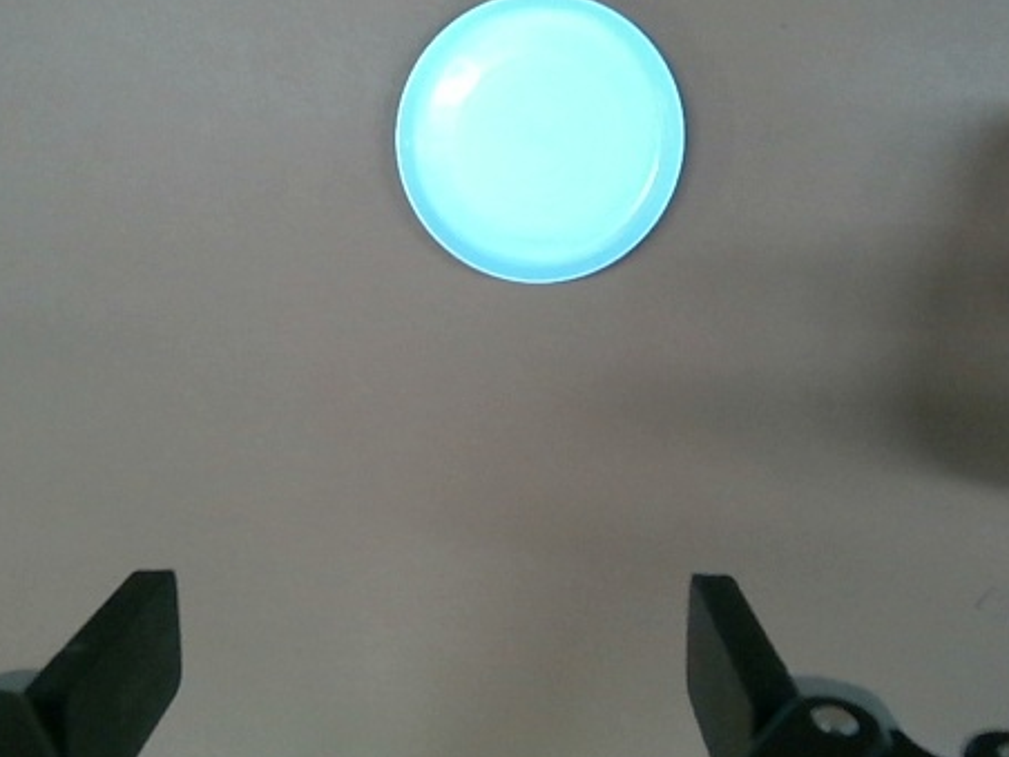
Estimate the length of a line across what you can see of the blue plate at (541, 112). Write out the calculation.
Physical size ~ 18.4 cm
Opposite edges: (398, 137), (684, 137)
Apparent size = 684 - 398 = 286 px
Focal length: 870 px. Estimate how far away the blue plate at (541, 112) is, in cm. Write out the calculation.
Distance from the camera = focal length * physical size / apparent size = 870 * 18.4 / 286 = 56.0 cm
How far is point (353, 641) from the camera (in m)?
0.646
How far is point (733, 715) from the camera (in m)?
0.124
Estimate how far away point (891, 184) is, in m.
0.562
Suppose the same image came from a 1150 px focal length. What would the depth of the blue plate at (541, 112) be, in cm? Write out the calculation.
Distance from the camera = focal length * physical size / apparent size = 1150 * 18.4 / 286 = 74.0 cm
